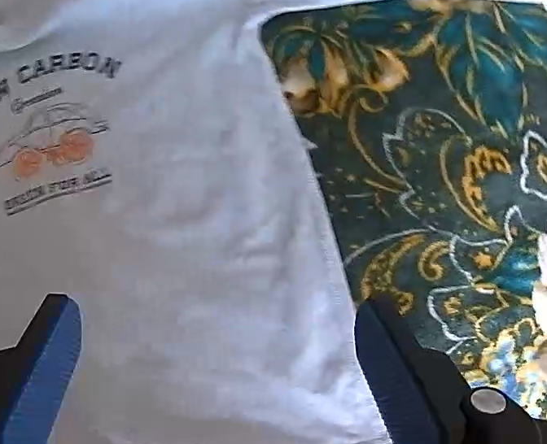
need distance the point at column 19, row 114 to the point at column 467, row 193
(Unit: meters) No need to be exact. Just the number.
0.33
Need depth of the point at column 344, row 171 from the camera. (Unit: meters) No need to be exact. Just the number.
0.33
Work out how far the point at column 318, row 38 is from the camera's viewpoint. (Unit: meters) No need to be exact. Just the number.
0.33
